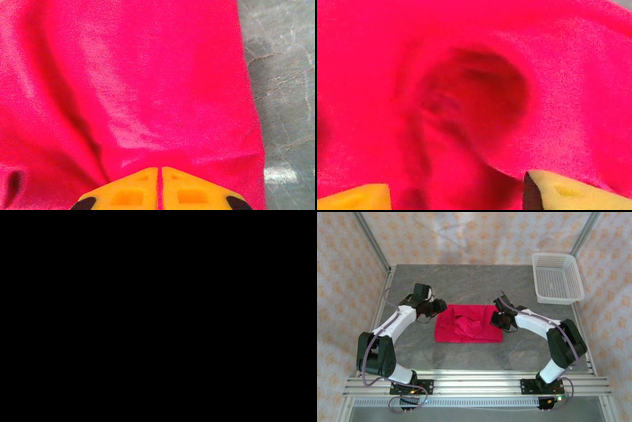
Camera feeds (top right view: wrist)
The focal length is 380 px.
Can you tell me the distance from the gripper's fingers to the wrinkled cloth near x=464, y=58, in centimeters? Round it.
The gap is 10 centimeters.
